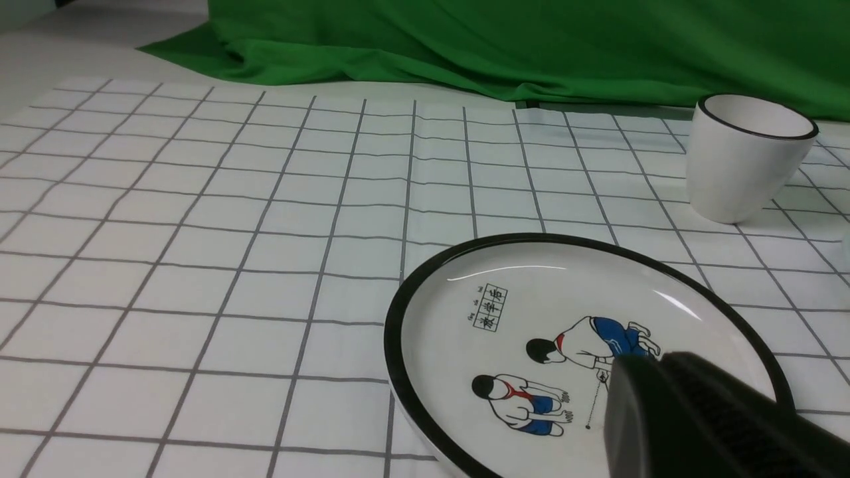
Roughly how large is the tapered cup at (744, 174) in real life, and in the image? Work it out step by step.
Physical span ≈ 9.1 cm
Endpoints: (735, 223), (760, 98)
Span in pixels = √((760 − 735)² + (223 − 98)²) = 127 px
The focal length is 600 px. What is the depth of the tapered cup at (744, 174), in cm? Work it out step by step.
Distance from the camera = focal length × physical span / span in pixels = 600 × 9.1 / 127 = 43.0 cm
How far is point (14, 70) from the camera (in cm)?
56.2
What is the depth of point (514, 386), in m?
0.284
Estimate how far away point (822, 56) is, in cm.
59.4
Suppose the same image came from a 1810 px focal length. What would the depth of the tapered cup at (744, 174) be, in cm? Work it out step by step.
Distance from the camera = focal length × physical span / span in pixels = 1810 × 9.1 / 127 = 129.7 cm
